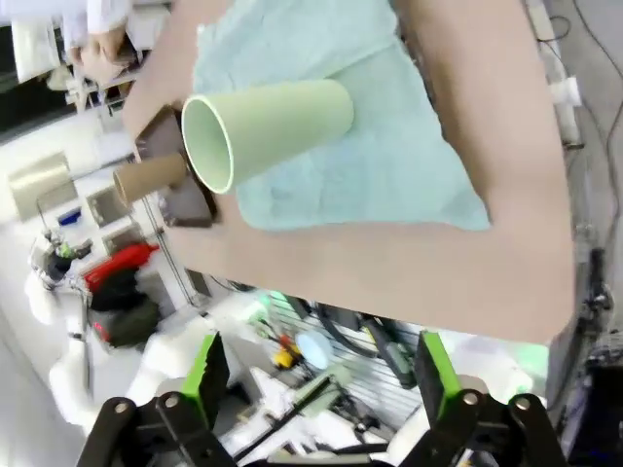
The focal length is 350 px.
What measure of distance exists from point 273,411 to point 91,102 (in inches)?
133.42

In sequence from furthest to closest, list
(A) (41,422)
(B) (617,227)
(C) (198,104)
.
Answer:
(A) (41,422) > (B) (617,227) > (C) (198,104)

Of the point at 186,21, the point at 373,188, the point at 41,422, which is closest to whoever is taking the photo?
the point at 373,188

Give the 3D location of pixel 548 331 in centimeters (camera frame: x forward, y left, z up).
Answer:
(29.2, -23.3, -8.9)

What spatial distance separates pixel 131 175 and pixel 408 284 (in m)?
0.586

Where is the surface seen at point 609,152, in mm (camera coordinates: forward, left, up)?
(776, -889, 272)

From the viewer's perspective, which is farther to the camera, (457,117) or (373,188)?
(373,188)

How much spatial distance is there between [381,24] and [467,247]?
0.759 feet

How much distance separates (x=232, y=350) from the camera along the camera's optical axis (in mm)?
4668

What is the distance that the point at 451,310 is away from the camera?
0.384 meters

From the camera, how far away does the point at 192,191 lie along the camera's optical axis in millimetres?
783

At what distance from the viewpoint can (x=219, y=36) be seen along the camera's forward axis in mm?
437

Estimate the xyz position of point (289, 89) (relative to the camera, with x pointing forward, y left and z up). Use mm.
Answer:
(303, 24, 140)

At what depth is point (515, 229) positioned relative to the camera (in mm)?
284

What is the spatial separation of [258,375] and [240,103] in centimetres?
131.2

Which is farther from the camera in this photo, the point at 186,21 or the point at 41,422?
the point at 41,422

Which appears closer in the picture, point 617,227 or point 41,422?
point 617,227

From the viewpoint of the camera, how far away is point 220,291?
379.4 centimetres

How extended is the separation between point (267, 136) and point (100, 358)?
14.725ft

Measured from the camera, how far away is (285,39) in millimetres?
368

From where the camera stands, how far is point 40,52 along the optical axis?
6.658 ft

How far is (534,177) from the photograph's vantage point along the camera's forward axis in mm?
250

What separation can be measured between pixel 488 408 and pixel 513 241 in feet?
0.813
